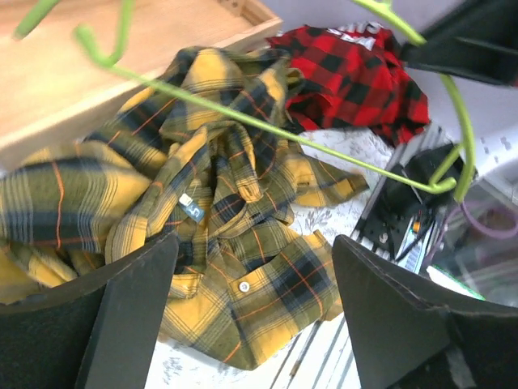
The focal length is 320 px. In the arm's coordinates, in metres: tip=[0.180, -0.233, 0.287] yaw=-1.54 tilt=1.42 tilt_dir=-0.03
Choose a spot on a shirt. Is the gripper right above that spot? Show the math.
Shirt: pixel (170, 164)
Where the gripper would land: (185, 317)
Error right in the picture ≈ -0.042 m
Error up in the picture ≈ 0.126 m
Picture right, in the arm's axes = (cos(yaw), sin(yaw)) = (cos(-1.54), sin(-1.54)) = (0.031, -1.000)
Picture up, in the arm's axes = (-sin(yaw), cos(yaw)) = (1.000, 0.031)
Move = error right × picture right + error up × picture up = -0.042 × (0.031, -1.000) + 0.126 × (1.000, 0.031) = (0.125, 0.046) m
Goal = tip + move = (0.180, -0.233) + (0.125, 0.046) = (0.305, -0.187) m
Length of the move = √(0.125² + 0.046²) = 0.133 m
Lined up (within 0.02 m)? 0.133 ≥ 0.02, so no
